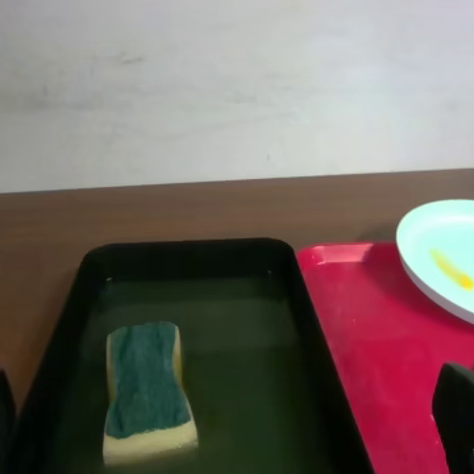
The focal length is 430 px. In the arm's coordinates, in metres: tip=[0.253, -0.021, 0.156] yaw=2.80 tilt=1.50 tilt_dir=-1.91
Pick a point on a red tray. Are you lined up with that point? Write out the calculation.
Red tray: at (393, 335)
Spot straight below the gripper: below the image
Gap right in the image ~ 0.134 m
Gap up in the image ~ 0.194 m
Image right, in the arm's axes = (cos(yaw), sin(yaw)) = (cos(2.80), sin(2.80)) = (-0.942, 0.335)
Image up, in the arm's axes = (-sin(yaw), cos(yaw)) = (-0.335, -0.942)
Move = gap right * image right + gap up * image up = 0.134 * (-0.942, 0.335) + 0.194 * (-0.335, -0.942) = (-0.191, -0.138) m
Target = tip + move = (0.253, -0.021) + (-0.191, -0.138) = (0.062, -0.159) m
Distance to move = sqrt((-0.191)**2 + (-0.138)**2) = 0.236 m
Lined up (within 0.02 m)? 0.236 >= 0.02, so no
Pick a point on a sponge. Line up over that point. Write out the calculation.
Sponge: at (150, 425)
Spot straight below the gripper: below the image
Gap right in the image ~ -0.044 m
Gap up in the image ~ 0.091 m
Image right, in the arm's axes = (cos(yaw), sin(yaw)) = (cos(2.80), sin(2.80)) = (-0.942, 0.335)
Image up, in the arm's axes = (-sin(yaw), cos(yaw)) = (-0.335, -0.942)
Move = gap right * image right + gap up * image up = -0.044 * (-0.942, 0.335) + 0.091 * (-0.335, -0.942) = (0.011, -0.100) m
Target = tip + move = (0.253, -0.021) + (0.011, -0.100) = (0.264, -0.121) m
Distance to move = sqrt(0.011**2 + (-0.100)**2) = 0.101 m
Lined up to begin with (within 0.02 m)? 0.101 >= 0.02, so no
